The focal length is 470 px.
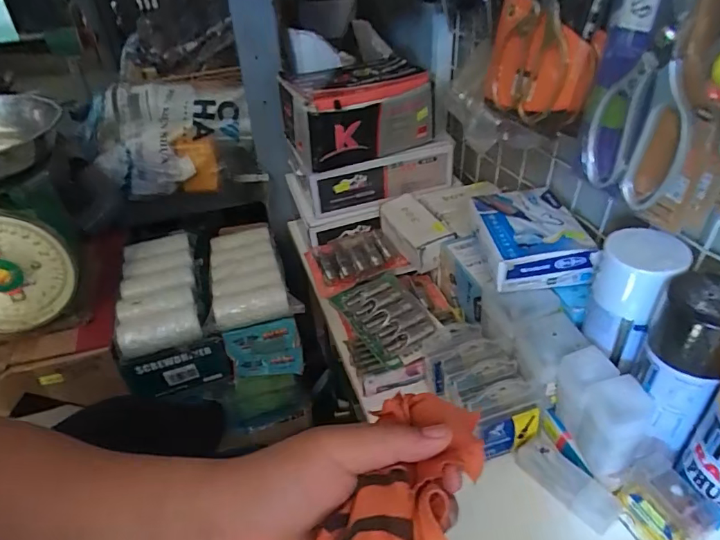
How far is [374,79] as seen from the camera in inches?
25.54

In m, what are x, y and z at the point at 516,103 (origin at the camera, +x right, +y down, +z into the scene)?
(0.166, -0.177, 0.499)

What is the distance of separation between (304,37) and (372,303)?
1.404ft

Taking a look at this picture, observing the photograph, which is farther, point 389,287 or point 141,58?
point 141,58

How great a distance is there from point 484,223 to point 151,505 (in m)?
0.427

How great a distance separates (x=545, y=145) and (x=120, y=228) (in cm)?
67.6

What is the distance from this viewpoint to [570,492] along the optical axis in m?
0.426

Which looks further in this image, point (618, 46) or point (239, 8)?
point (239, 8)

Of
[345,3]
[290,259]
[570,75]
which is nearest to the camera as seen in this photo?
[570,75]

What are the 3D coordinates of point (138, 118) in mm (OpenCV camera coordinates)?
(-367, -251, 778)

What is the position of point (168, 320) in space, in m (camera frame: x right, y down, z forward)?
(-0.225, 0.060, 0.553)

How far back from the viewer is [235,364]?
601 mm

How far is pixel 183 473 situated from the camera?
0.858ft

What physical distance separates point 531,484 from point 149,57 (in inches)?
39.45

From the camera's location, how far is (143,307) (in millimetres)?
575

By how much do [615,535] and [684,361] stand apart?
0.537 ft

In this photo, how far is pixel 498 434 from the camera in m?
0.451

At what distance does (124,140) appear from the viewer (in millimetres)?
749

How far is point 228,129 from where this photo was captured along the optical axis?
76.0 centimetres

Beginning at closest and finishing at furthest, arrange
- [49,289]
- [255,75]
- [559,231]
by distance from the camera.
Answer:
[559,231] < [49,289] < [255,75]

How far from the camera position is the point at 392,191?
70.6cm

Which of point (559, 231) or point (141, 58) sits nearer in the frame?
point (559, 231)

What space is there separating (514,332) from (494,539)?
0.630ft
